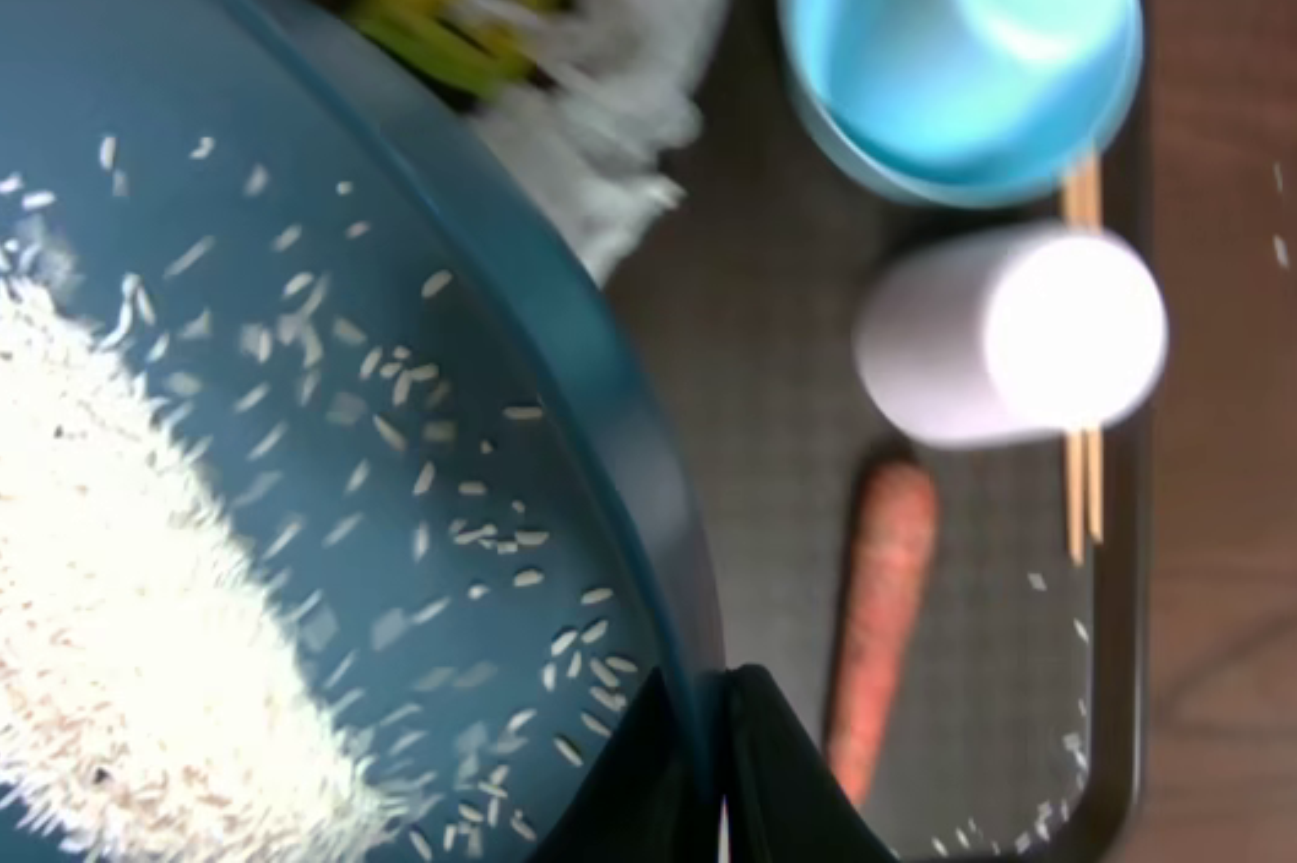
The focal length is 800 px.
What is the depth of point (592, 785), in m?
0.066
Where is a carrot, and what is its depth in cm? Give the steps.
Location: (898, 520)
Edge pixels: (844, 624), (909, 638)
Apparent span = √((909 − 844)² + (638 − 624)²) = 66 px
Physical span ≈ 2.3 cm
Depth = focal length × physical span ÷ apparent span = 800 × 2.3 ÷ 66 = 27.9 cm
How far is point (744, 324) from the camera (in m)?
0.295
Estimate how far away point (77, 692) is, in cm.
14.0
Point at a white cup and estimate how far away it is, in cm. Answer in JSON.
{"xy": [1013, 324], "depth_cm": 22.2}
